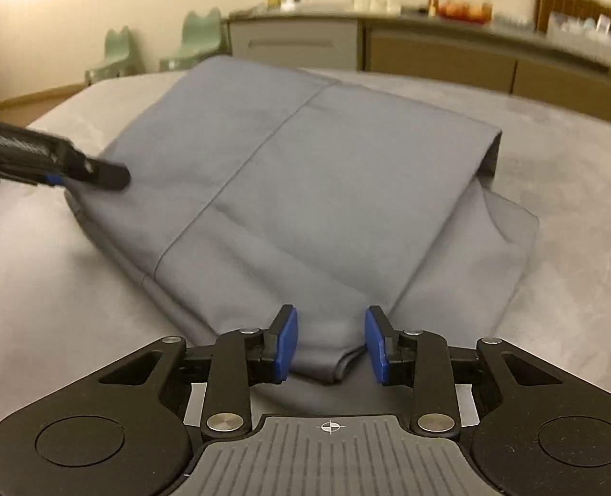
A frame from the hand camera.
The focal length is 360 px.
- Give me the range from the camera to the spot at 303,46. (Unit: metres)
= 1.336
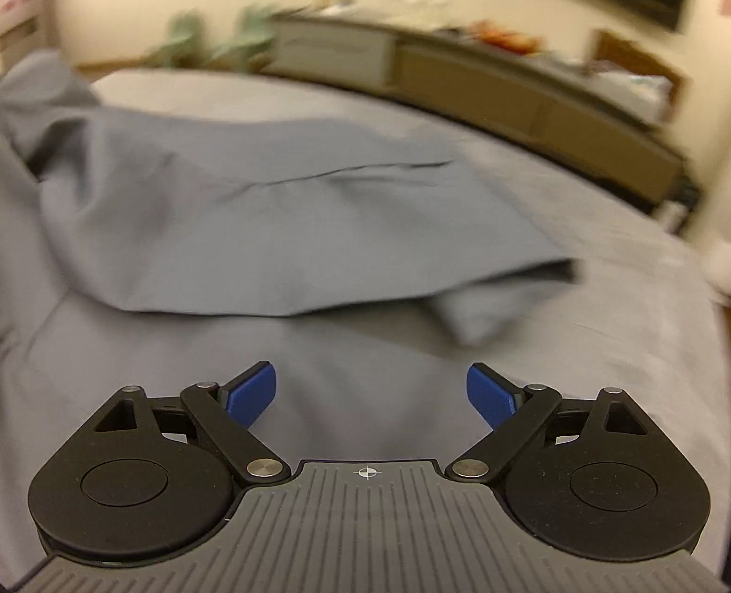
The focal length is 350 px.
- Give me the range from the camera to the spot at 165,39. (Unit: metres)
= 1.747
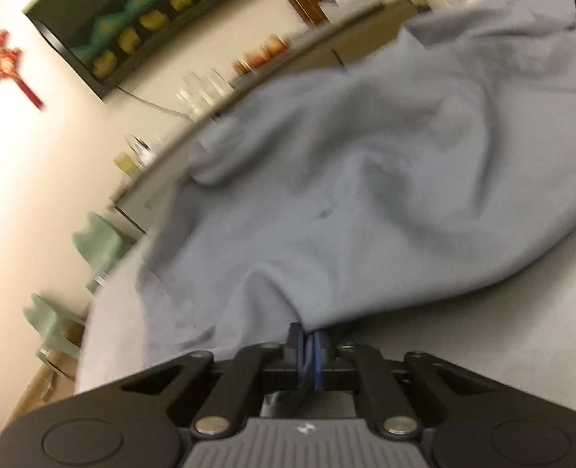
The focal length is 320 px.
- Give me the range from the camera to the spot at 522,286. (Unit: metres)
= 0.129
